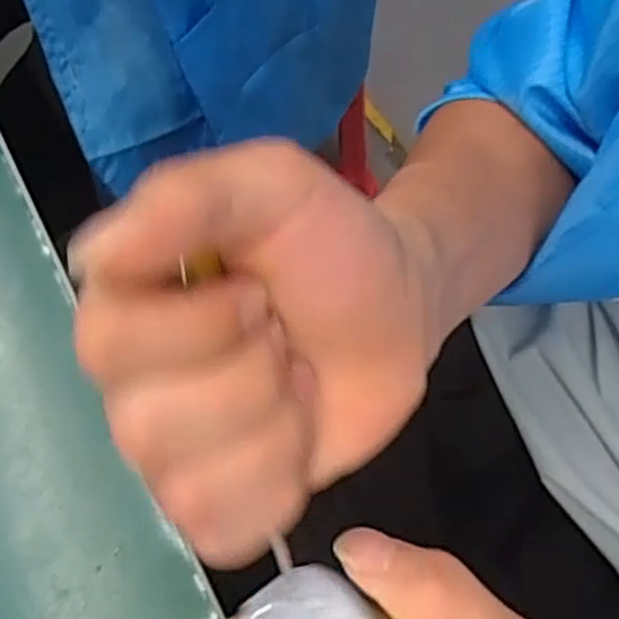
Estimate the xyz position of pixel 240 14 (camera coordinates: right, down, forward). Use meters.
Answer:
(-0.061, -0.258, 0.627)

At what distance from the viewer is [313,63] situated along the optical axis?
756 mm

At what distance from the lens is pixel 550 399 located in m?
0.428

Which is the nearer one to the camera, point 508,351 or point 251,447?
point 251,447

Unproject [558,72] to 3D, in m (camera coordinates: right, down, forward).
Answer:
(0.110, -0.106, 0.330)

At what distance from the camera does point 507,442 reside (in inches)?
17.26

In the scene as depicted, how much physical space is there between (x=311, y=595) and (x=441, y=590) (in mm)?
35

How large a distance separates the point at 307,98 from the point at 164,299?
65.8cm

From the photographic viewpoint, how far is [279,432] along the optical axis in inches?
7.66

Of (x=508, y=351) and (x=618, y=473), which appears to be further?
(x=508, y=351)

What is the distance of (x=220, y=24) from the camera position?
0.619 m

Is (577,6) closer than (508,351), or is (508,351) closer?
(577,6)

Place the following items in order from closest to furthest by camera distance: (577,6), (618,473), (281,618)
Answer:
(281,618)
(577,6)
(618,473)

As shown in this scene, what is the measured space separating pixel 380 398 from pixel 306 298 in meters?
0.045

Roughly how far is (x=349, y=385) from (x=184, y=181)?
3.21 inches

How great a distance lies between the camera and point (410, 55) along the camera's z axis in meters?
1.561

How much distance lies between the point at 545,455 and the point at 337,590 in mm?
240

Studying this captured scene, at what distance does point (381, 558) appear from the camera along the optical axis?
0.738 ft

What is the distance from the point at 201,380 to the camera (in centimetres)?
18.1

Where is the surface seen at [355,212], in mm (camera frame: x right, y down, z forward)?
(12, -26, 199)

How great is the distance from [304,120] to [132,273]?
2.199 feet

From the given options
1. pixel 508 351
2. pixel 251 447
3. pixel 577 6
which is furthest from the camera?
pixel 508 351

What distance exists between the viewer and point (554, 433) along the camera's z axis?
426mm
